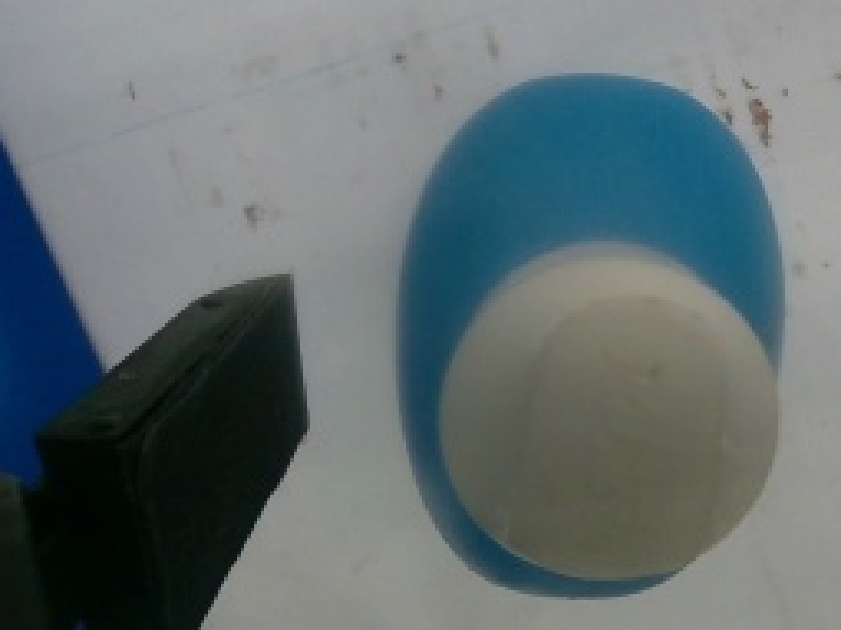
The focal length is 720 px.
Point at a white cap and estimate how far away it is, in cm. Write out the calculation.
Position in the image: (608, 390)
Opposite edges: (477, 319), (741, 517)
Size in pixels = sqrt((741 - 477)^2 + (517 - 319)^2) = 330 px
Physical size ≈ 3.1 cm
Depth = focal length * physical size / size in pixels = 720 * 3.1 / 330 = 6.8 cm
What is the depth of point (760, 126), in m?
0.256
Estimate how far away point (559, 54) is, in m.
0.245
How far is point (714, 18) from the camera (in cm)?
24.4
